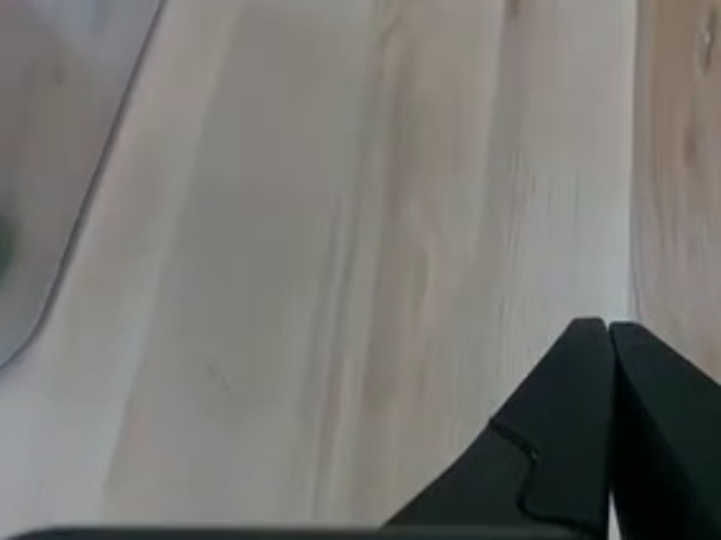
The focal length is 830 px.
Prompt: Which is closer: the surface at (x=492, y=154), the surface at (x=156, y=72)?
A. the surface at (x=492, y=154)
B. the surface at (x=156, y=72)
Response: A. the surface at (x=492, y=154)

Prompt: Tell me the distance from the viewpoint to the surface at (x=1, y=373).
A. 0.120 metres
B. 0.256 metres
C. 0.543 metres
D. 1.153 metres
Response: B. 0.256 metres

Prompt: The surface at (x=156, y=72) to the surface at (x=1, y=373), how far?
A. 0.104 metres
B. 0.207 metres
Response: A. 0.104 metres

Prompt: How distant is the surface at (x=452, y=413) from the surface at (x=70, y=161)?
A. 0.034 metres
B. 0.070 metres
C. 0.016 metres
D. 0.146 metres
Response: D. 0.146 metres

Prompt: Estimate, in the real 3D scene, the distance from the surface at (x=492, y=154) to the surface at (x=187, y=26).
A. 0.116 metres
B. 0.251 metres
Response: A. 0.116 metres

Prompt: From where this photo was taken, how far away is the surface at (x=187, y=26)?
A. 0.529 metres
B. 0.292 metres
Response: B. 0.292 metres

Prompt: What's farther from the viewpoint: the surface at (x=317, y=141) or the surface at (x=452, y=413)?
A. the surface at (x=452, y=413)
B. the surface at (x=317, y=141)
Response: B. the surface at (x=317, y=141)

